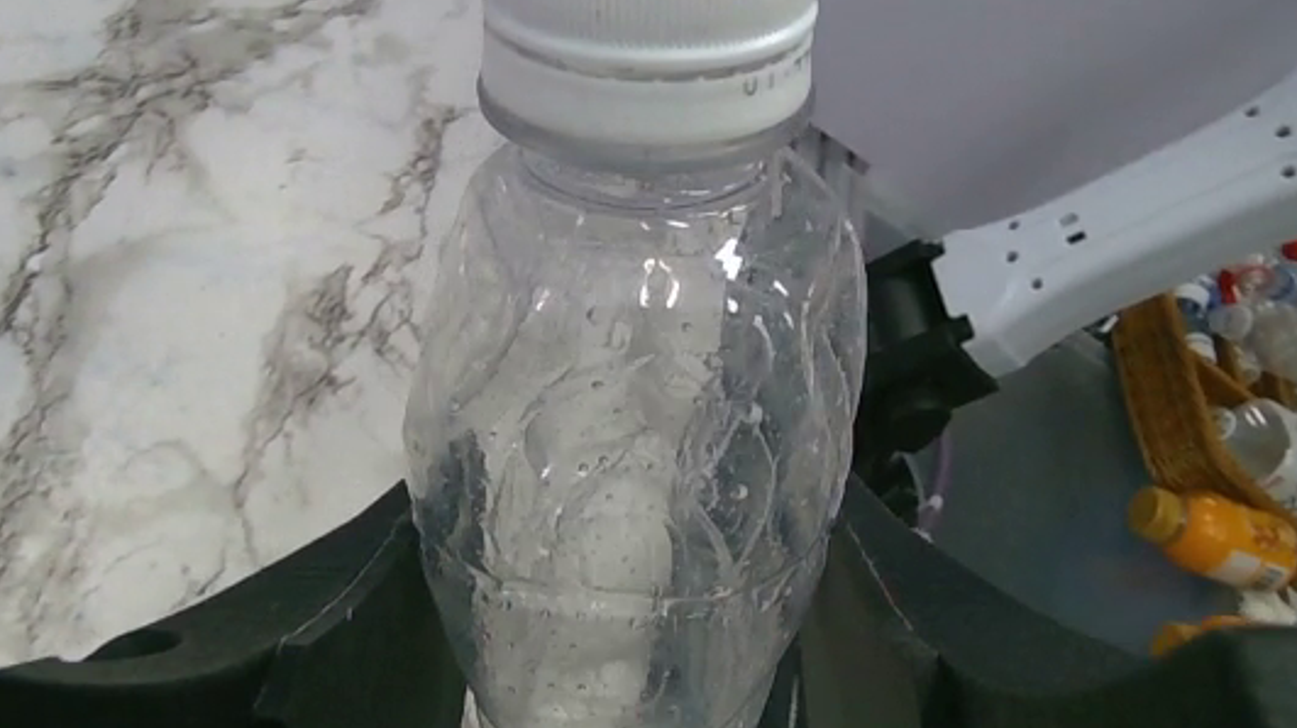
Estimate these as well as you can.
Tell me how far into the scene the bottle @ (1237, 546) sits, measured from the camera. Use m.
0.724 meters.
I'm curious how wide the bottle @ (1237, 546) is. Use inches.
2.3 inches.
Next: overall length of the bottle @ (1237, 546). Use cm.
13.3 centimeters.
